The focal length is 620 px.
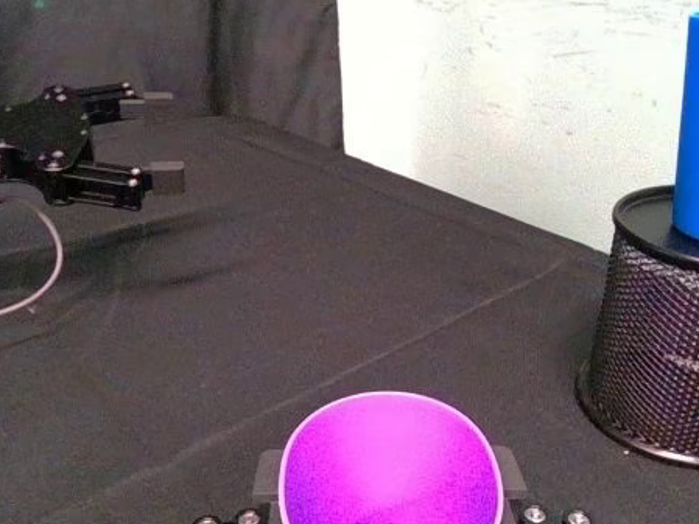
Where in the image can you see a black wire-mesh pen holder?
[693,350]

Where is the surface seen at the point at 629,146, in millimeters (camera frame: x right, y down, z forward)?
(320, -131, 704)

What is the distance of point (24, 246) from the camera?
1.582 ft

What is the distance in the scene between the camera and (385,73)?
40.92 inches

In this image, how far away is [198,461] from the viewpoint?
0.901 feet

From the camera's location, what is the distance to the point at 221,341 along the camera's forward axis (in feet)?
1.186

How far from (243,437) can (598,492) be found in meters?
0.158

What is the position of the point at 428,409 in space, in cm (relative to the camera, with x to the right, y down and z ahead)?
(2.1, 3.9, 16.3)

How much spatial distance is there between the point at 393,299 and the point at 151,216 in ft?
0.825

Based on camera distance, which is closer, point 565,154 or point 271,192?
point 271,192

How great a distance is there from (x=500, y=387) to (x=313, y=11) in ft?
2.320

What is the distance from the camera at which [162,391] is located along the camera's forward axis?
1.050 ft

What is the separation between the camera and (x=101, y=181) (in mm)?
336

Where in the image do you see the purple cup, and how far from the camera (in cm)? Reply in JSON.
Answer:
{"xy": [385, 499], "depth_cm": 17.3}

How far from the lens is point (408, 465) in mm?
169

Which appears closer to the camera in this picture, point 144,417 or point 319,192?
point 144,417

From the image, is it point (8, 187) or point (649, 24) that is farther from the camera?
point (649, 24)

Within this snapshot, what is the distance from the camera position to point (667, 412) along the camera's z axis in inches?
10.21

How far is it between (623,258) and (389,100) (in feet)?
2.767
